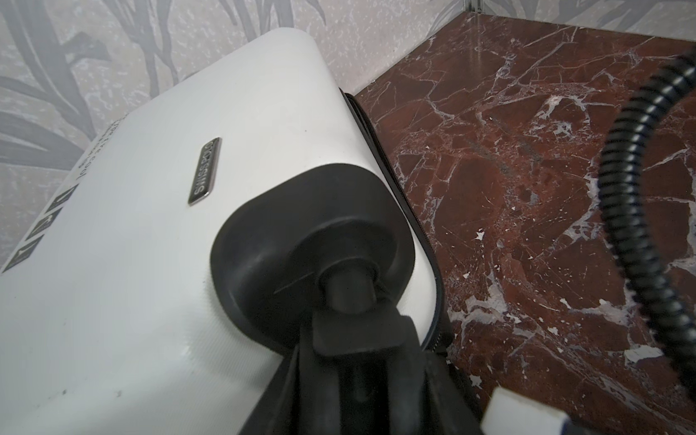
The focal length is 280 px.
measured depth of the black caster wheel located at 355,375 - 8 cm.
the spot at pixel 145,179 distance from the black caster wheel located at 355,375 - 20 cm.
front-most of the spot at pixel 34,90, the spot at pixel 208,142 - The spot at pixel 208,142.
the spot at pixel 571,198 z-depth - 31 cm.
